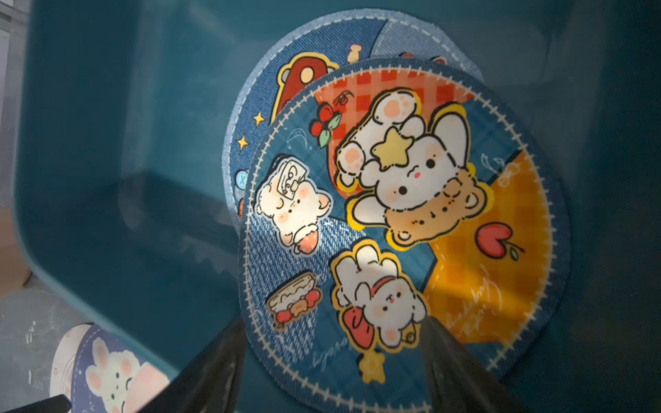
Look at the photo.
how far till the fingertips are even with the bunny coaster at (405,217)
(in cm) A rough figure will do. Reply in plain English.

Something like 5cm.

How far does the bunny coaster at (405,217) sit to either side of the jaws in cm? A rough figure will do. Reply in plain English.

Just about 4cm to the right.

